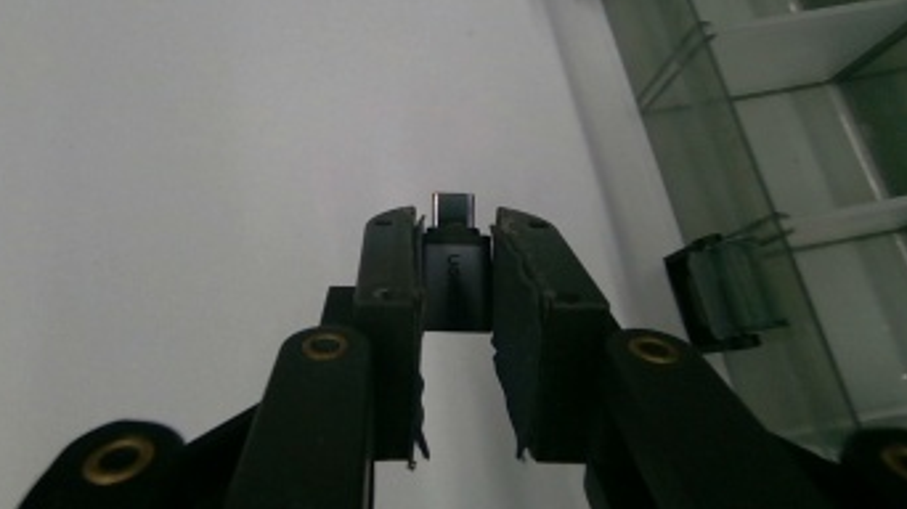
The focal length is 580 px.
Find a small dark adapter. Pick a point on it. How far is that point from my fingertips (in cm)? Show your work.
Where the fingertips would meet: pixel (442, 245), depth ≈ 11.2 cm
Small dark adapter: pixel (454, 245), depth ≈ 9.0 cm
Ahead = object depth - fingertip depth = 9.0 - 11.2 = -2.2 cm
Right of the fingertips ≈ 0.0 cm
Down from the fingertips ≈ -0.1 cm
Total distance = sqrt(ahead^2 + right^2 + down^2) = sqrt((-2.2)^2 + 0.0^2 + (-0.1)^2) = 2.2 cm
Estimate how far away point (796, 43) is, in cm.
14.9
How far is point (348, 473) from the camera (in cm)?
5.0
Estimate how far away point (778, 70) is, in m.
0.162
